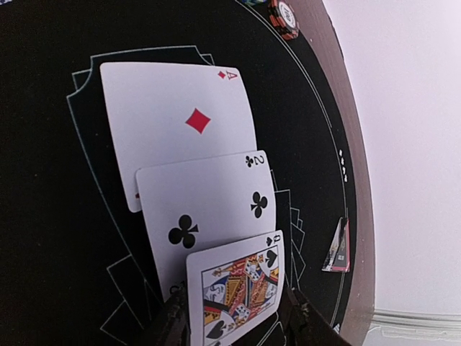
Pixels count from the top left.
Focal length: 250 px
<question>What's the left-right and up-down distance between where the gripper is pointing and the top card at pixel <173, 113>? [centimetres]</question>
<answer>left: 2.9cm / up: 6.8cm</answer>
<question>Tool tip moves 6cm along its heading. Still short of the top card at pixel <173, 113> afterwards? Write 1 for yes and 0 for no.</question>
<answer>0</answer>
